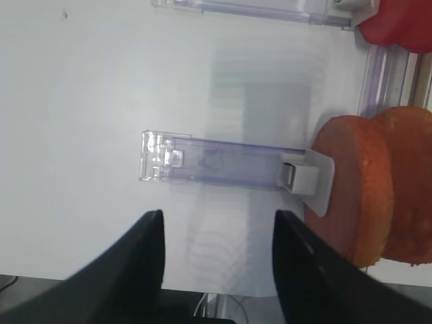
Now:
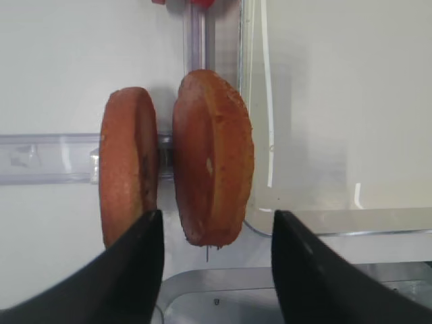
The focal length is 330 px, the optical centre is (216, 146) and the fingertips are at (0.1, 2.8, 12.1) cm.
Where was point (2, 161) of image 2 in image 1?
[191, 161]
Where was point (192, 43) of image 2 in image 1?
[372, 76]
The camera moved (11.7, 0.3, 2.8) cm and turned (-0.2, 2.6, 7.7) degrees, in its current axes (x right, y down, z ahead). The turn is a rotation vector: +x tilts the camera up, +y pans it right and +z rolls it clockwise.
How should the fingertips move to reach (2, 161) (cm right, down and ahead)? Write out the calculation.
In image 1: (191, 161)
Lens distortion: small
Without the rotation = (191, 161) rotated by (0.2, -2.6, -7.7) degrees = (178, 164)
Disparity in x = 178 - 2 = 176 px
Pixels from centre = 178 - 216 = -38 px
Depth = (focal length · move right - pixels from centre · move ahead) / disparity = (330 · 11.7 - (-38) · 2.8) / 176 = (3861 - (-106.4)) / 176 = 3967.4 / 176 = 22.5 cm
Right of the camera ≈ -14.4 cm
Down from the camera ≈ 1.0 cm
From the fingertips = (right, down, depth) - fingertips = (-14.4, 1.0, 22.5) - (0.1, 2.8, 12.1) = (-14.5, -1.8, 10.4) cm
Between the fingers? no
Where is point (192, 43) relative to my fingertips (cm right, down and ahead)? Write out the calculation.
In image 1: (372, 76)
Lens distortion: small
Without the rotation = (372, 76) rotated by (0.2, -2.6, -7.7) degrees = (344, 57)
Disparity in x = 344 - 192 = 152 px
Pixels from centre = 344 - 216 = 128 px
Depth = (focal length · move right - pixels from centre · move ahead) / disparity = (330 · 11.7 - 128 · 2.8) / 152 = (3861 - 358.4) / 152 = 3502.6 / 152 = 23.0 cm
Right of the camera = (x - centre x) · depth / focal length = (192 - 216) · 23.0 / 330 = -1.7 cm
Down from the camera = (y - centre y) · depth / focal length = (43 - 146) · 23.0 / 330 = -7.2 cm
From the fingertips = (right, down, depth) - fingertips = (-1.7, -7.2, 23.0) - (0.1, 2.8, 12.1) = (-1.8, -10.0, 10.9) cm
Between the fingers? no
